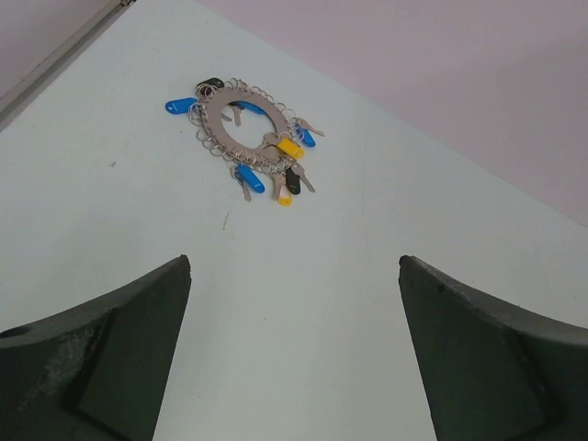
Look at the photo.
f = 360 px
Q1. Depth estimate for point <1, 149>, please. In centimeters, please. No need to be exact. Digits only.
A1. 34

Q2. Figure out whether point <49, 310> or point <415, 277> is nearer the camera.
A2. point <415, 277>

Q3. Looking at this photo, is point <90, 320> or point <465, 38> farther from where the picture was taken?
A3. point <465, 38>

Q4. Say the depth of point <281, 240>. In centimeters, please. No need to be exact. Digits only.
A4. 45

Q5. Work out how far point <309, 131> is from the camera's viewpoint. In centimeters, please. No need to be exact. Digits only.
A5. 56

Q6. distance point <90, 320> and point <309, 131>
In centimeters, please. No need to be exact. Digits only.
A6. 51

